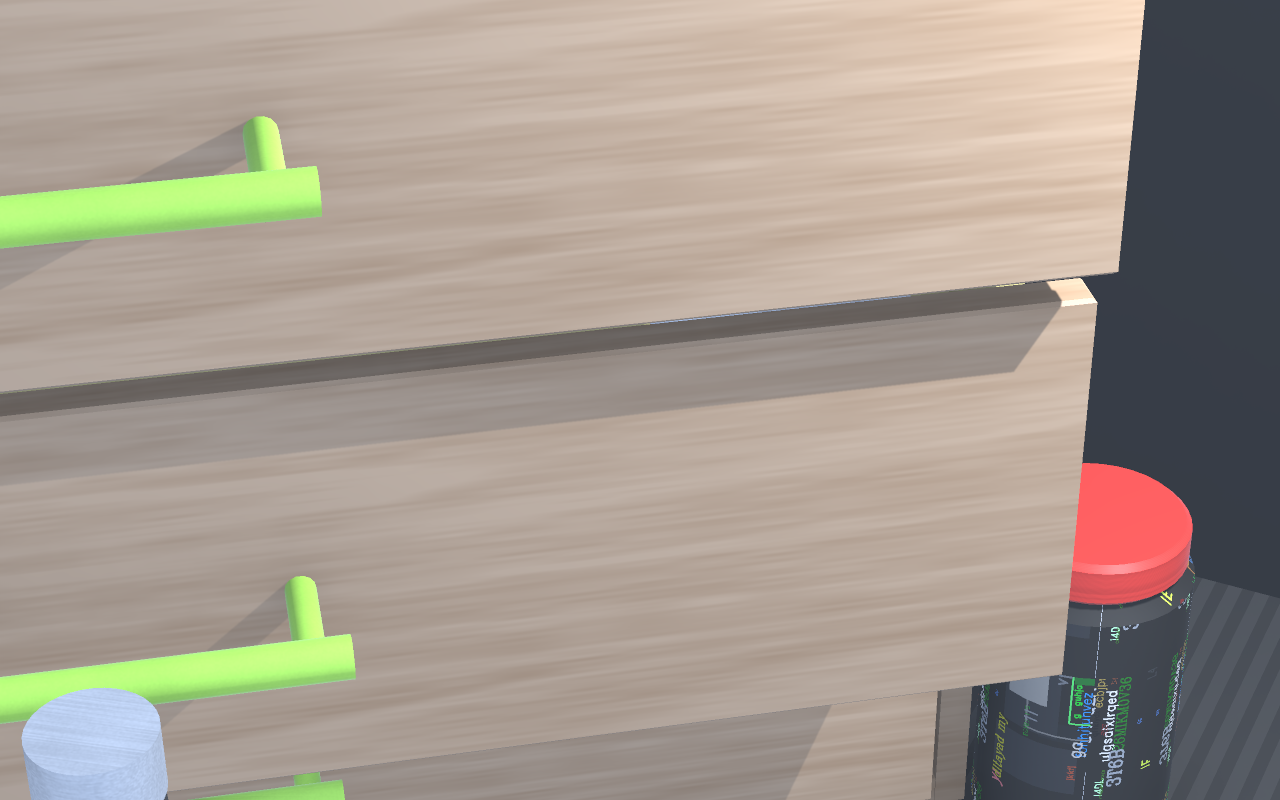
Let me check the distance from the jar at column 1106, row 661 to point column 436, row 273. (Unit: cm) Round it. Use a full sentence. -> The actual distance between the jar at column 1106, row 661 and point column 436, row 273 is close to 30 cm.
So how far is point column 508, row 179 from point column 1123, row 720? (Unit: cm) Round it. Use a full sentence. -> A string stretched from point column 508, row 179 to point column 1123, row 720 would measure 33 cm.
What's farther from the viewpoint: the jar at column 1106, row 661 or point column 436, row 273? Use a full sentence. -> As for the jar at column 1106, row 661 and point column 436, row 273, the farther away is the jar at column 1106, row 661.
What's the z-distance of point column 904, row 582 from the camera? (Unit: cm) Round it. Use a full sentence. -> The photo places point column 904, row 582 at a depth of 73 cm.
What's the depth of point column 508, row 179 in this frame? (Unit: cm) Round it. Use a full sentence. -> From where the picture was taken, point column 508, row 179 is about 63 cm away.
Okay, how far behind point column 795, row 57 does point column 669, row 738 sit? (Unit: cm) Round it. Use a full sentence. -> With point column 795, row 57 set to zero depth, point column 669, row 738 sits at 25 cm.
